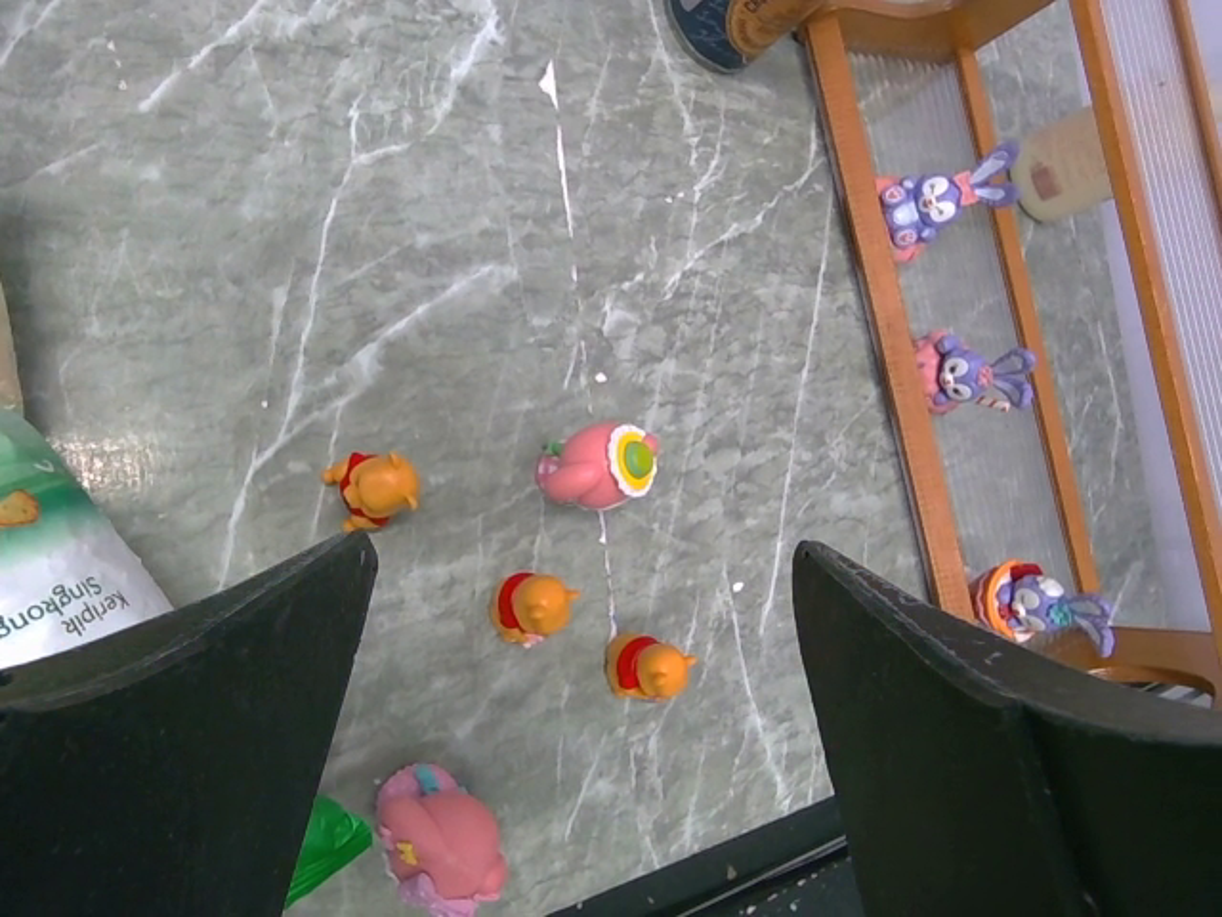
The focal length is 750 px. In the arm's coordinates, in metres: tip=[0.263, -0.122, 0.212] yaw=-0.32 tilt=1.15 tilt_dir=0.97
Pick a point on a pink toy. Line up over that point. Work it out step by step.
Pink toy: at (440, 835)
Going straight down, the gripper lands at: (346, 578)
Gap right in the image ≈ 0.030 m
Gap up in the image ≈ -0.094 m
Image right, in the arm's axes = (cos(yaw), sin(yaw)) = (cos(-0.32), sin(-0.32)) = (0.949, -0.315)
Image up, in the arm's axes = (-sin(yaw), cos(yaw)) = (0.315, 0.949)
Move = gap right · image right + gap up · image up = 0.030 · (0.949, -0.315) + (-0.094) · (0.315, 0.949) = (-0.001, -0.099) m
Goal = tip + move = (0.263, -0.122) + (-0.001, -0.099) = (0.262, -0.221) m
Length of the move = √((-0.001)² + (-0.099)²) = 0.099 m
Lined up before the move (within 0.02 m)? 0.099 ≥ 0.02, so no
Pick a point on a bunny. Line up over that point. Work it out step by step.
Bunny: at (923, 205)
Going straight down, the gripper lands at: (346, 578)
Gap right in the image ≈ 0.339 m
Gap up in the image ≈ 0.256 m
Image right, in the arm's axes = (cos(yaw), sin(yaw)) = (cos(-0.32), sin(-0.32)) = (0.949, -0.315)
Image up, in the arm's axes = (-sin(yaw), cos(yaw)) = (0.315, 0.949)
Move = gap right · image right + gap up · image up = 0.339 · (0.949, -0.315) + 0.256 · (0.315, 0.949) = (0.402, 0.136) m
Goal = tip + move = (0.263, -0.122) + (0.402, 0.136) = (0.665, 0.014) m
Length of the move = √(0.402² + 0.136²) = 0.424 m
Lined up before the move (within 0.02 m)? 0.424 ≥ 0.02, so no
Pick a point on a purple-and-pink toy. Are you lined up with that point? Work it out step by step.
Purple-and-pink toy: at (957, 377)
Going straight down, the gripper lands at: (346, 578)
Gap right in the image ≈ 0.369 m
Gap up in the image ≈ 0.143 m
Image right, in the arm's axes = (cos(yaw), sin(yaw)) = (cos(-0.32), sin(-0.32)) = (0.949, -0.315)
Image up, in the arm's axes = (-sin(yaw), cos(yaw)) = (0.315, 0.949)
Move = gap right · image right + gap up · image up = 0.369 · (0.949, -0.315) + 0.143 · (0.315, 0.949) = (0.395, 0.019) m
Goal = tip + move = (0.263, -0.122) + (0.395, 0.019) = (0.658, -0.103) m
Length of the move = √(0.395² + 0.019²) = 0.395 m
Lined up (within 0.02 m)? 0.395 ≥ 0.02, so no
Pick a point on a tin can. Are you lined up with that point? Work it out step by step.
Tin can: at (722, 33)
Going straight down, the gripper lands at: (346, 578)
Gap right in the image ≈ 0.178 m
Gap up in the image ≈ 0.321 m
Image right, in the arm's axes = (cos(yaw), sin(yaw)) = (cos(-0.32), sin(-0.32)) = (0.949, -0.315)
Image up, in the arm's axes = (-sin(yaw), cos(yaw)) = (0.315, 0.949)
Move = gap right · image right + gap up · image up = 0.178 · (0.949, -0.315) + 0.321 · (0.315, 0.949) = (0.270, 0.249) m
Goal = tip + move = (0.263, -0.122) + (0.270, 0.249) = (0.533, 0.127) m
Length of the move = √(0.270² + 0.249²) = 0.367 m
Lined up (within 0.02 m)? 0.367 ≥ 0.02, so no
